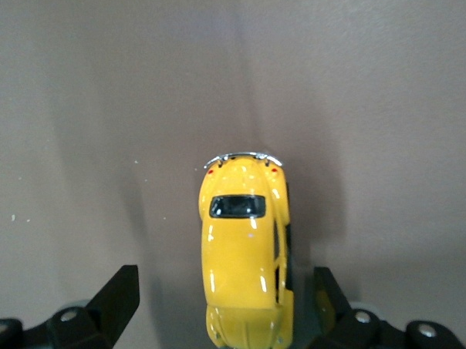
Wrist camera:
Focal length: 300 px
So how far away from us is the yellow beetle car at column 244, row 210 in this picture (millimeters)? Tell me briefly.
Answer: About 140 mm from the camera.
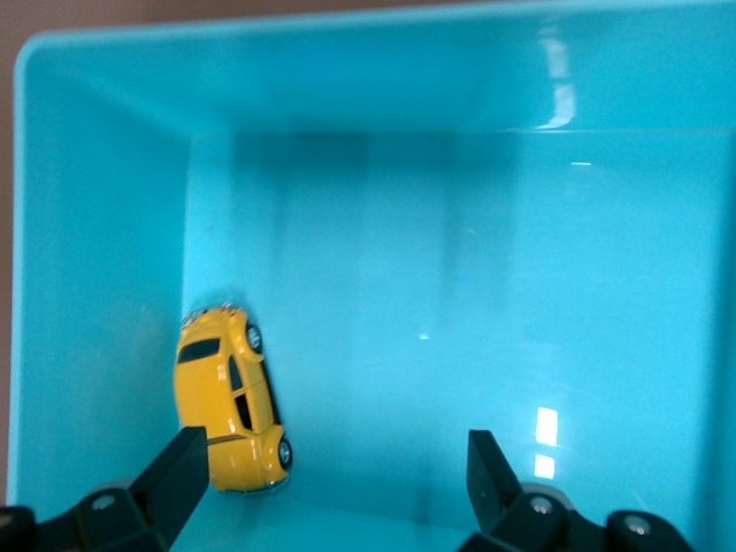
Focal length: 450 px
So how far away from us is the turquoise bin at column 464, row 207 in this picture (millimeters)? Tell me briefly.
Answer: About 236 mm from the camera.
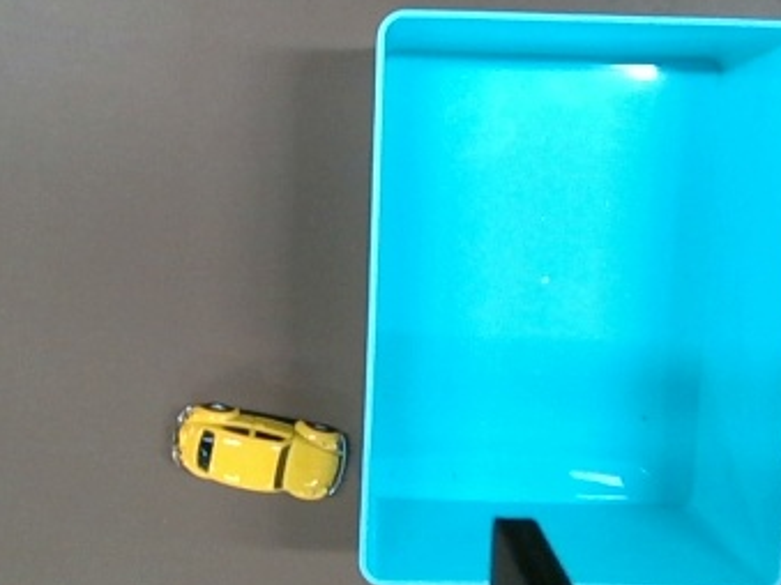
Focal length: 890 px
So how far away from us is the yellow beetle car at column 263, row 452 in this picture (millimeters)? Tell me briefly.
Answer: About 565 mm from the camera.
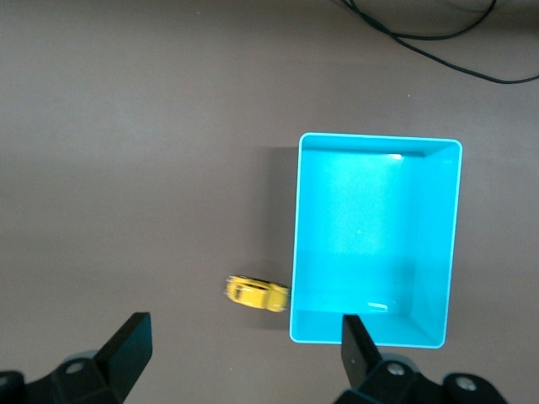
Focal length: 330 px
So how far away from us is the yellow beetle car at column 257, row 294 in this picture (millimeters)? Tell me briefly.
Answer: About 566 mm from the camera.
